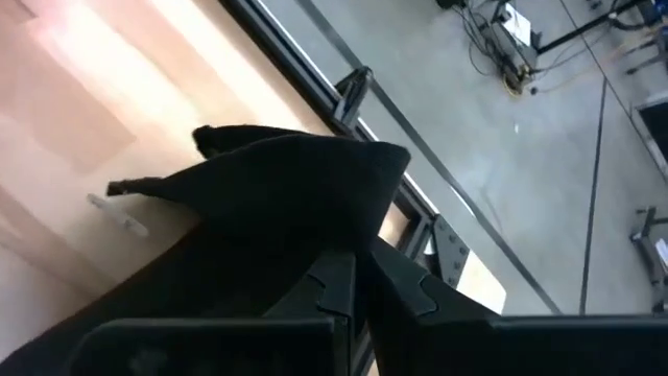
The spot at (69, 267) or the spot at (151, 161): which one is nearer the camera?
the spot at (69, 267)
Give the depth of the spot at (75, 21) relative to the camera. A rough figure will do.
about 0.25 meters
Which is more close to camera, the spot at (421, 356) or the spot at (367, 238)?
the spot at (421, 356)
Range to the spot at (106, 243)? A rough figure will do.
about 0.24 meters
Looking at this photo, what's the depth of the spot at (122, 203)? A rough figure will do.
about 0.25 meters
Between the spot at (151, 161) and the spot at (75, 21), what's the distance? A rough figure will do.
about 0.11 meters
